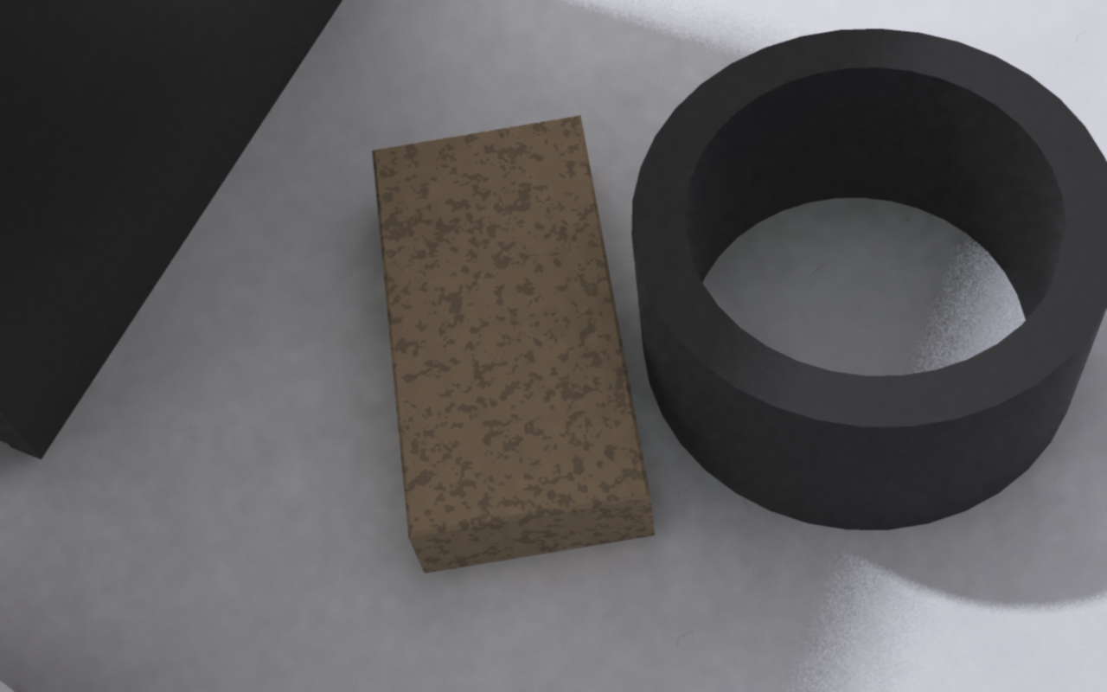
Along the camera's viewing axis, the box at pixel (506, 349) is 346 millimeters out.
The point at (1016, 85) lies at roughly 334 millimeters from the camera.
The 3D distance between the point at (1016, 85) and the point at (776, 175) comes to 59 millimeters.
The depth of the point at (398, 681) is 332 millimeters.
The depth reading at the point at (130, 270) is 377 millimeters.
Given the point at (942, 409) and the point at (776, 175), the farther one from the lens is the point at (776, 175).
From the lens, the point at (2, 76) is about 313 millimeters away.
